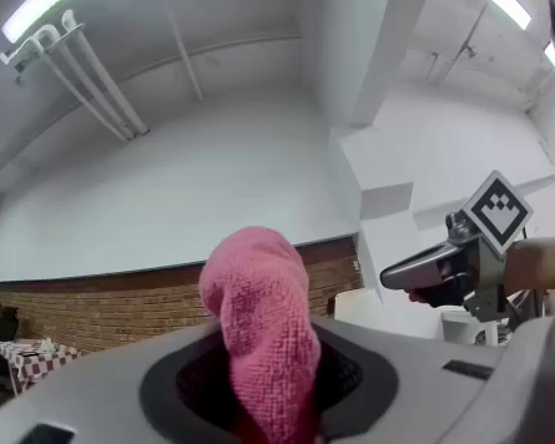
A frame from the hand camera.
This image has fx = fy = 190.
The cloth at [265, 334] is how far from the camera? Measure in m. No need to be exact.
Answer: 0.07 metres
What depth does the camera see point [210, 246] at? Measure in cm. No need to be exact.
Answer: 113 centimetres
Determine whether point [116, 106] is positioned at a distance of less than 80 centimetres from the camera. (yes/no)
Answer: No
